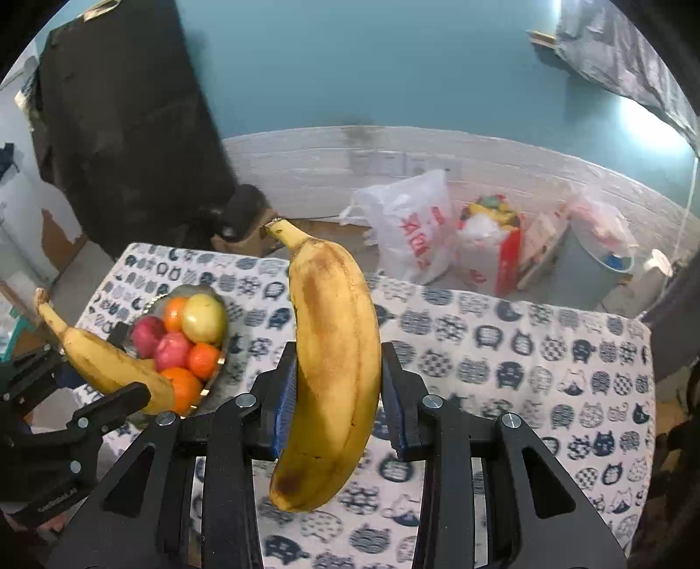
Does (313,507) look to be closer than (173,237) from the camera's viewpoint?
Yes

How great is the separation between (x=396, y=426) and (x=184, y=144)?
97.5cm

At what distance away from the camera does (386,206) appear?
68.9cm

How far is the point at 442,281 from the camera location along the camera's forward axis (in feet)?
2.634

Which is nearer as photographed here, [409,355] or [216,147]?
[409,355]

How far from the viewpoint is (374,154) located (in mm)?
736

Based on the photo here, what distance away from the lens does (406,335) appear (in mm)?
321

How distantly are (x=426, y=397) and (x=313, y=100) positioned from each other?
818 mm

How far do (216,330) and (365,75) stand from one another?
2.250ft

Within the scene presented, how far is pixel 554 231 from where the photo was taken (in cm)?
56.0

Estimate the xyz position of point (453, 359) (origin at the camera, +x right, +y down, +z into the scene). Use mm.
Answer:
(138, 91, 295)

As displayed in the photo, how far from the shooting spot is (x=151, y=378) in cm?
13.2

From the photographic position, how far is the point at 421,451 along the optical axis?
64mm

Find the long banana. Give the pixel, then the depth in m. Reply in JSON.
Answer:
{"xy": [337, 363], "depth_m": 0.095}

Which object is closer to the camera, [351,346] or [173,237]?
[351,346]

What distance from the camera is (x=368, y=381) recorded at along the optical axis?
0.318 ft

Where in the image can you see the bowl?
(221, 350)

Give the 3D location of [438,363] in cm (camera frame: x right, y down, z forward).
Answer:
(11.9, 9.5, 29.6)

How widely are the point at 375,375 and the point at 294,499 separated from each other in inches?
2.75
